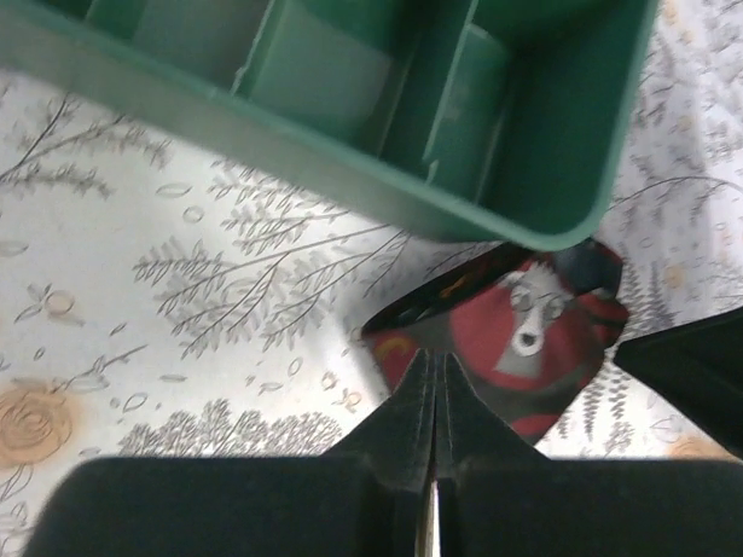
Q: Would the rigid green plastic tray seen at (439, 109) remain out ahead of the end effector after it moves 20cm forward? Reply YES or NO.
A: NO
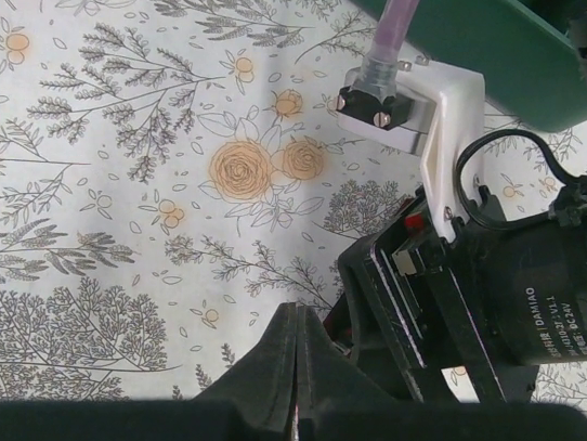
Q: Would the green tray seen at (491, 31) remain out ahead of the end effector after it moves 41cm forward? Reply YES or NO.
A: NO
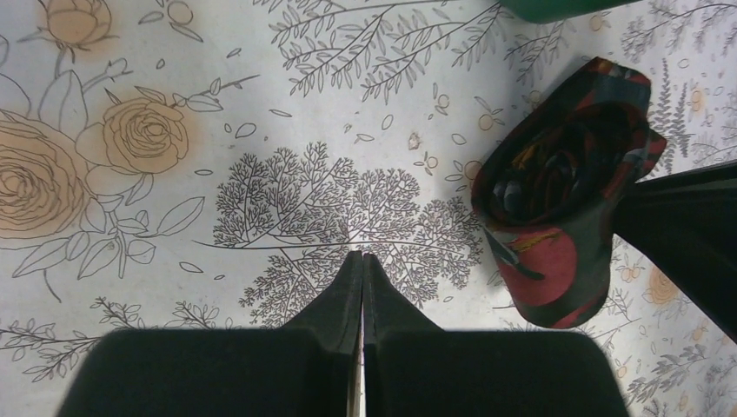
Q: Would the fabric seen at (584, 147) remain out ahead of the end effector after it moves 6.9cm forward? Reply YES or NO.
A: NO
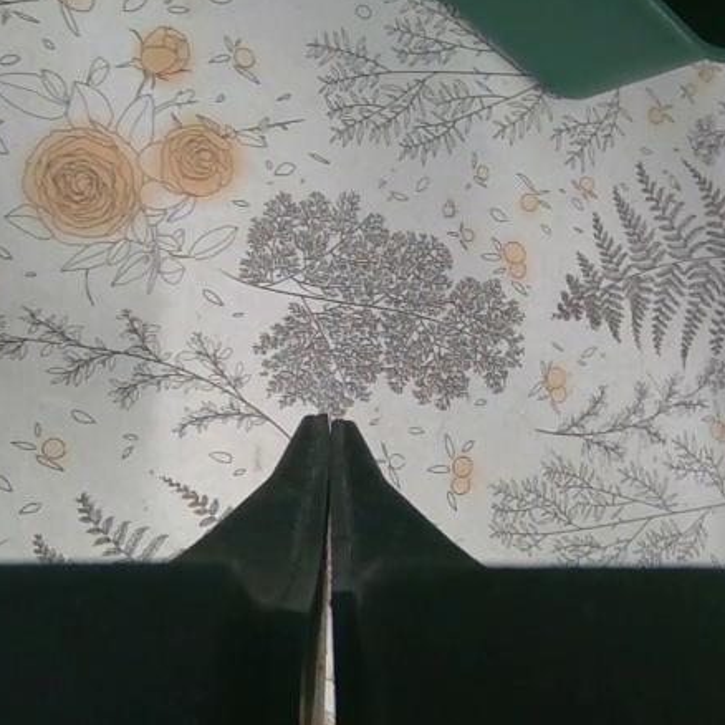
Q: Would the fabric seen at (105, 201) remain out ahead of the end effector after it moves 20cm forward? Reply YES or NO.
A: NO
